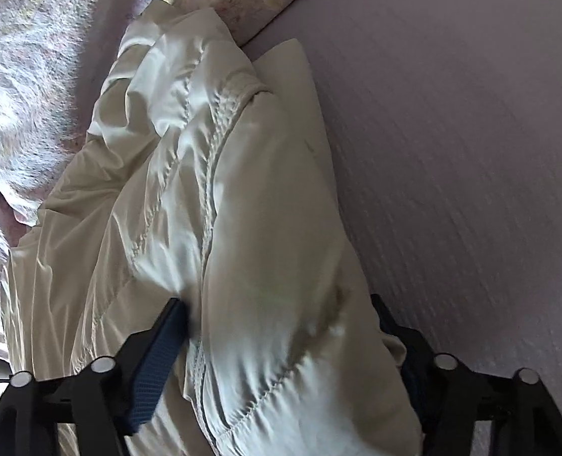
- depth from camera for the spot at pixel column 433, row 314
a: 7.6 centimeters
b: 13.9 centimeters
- a
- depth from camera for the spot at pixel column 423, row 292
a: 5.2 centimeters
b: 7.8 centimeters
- b
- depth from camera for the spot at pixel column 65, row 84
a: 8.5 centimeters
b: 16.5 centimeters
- b
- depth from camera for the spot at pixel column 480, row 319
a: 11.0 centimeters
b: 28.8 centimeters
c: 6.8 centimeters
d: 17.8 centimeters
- c
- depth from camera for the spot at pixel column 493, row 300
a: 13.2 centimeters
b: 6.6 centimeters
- b
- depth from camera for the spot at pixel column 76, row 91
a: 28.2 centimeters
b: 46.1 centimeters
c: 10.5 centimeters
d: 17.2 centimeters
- d
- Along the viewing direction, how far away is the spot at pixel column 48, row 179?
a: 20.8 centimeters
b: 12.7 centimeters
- a
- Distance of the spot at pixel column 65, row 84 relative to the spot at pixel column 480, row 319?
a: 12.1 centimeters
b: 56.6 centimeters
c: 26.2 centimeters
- c
